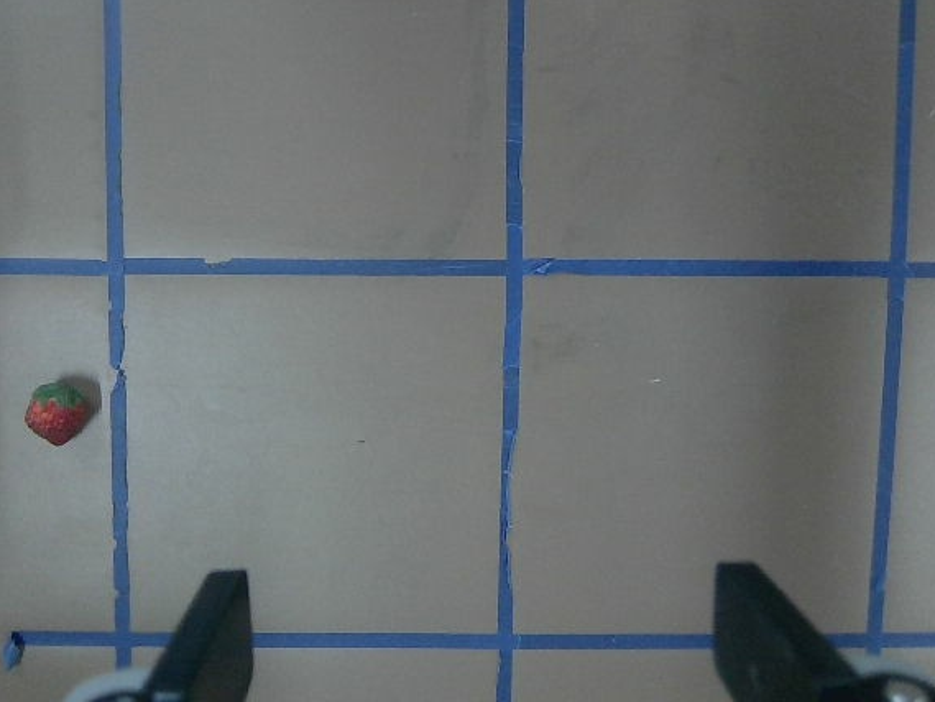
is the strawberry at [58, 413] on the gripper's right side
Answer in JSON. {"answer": false}
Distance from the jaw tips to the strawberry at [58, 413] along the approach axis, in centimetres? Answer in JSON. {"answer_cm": 27.9}
